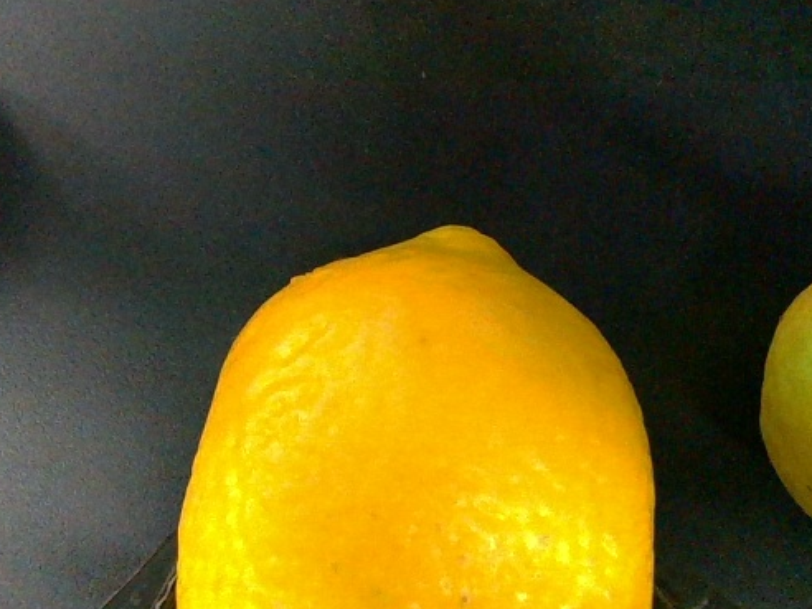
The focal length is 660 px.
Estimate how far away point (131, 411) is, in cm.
13.5
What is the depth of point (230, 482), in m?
0.072
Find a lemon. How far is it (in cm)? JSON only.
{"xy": [416, 583], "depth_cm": 6.6}
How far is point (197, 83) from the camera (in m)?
0.143
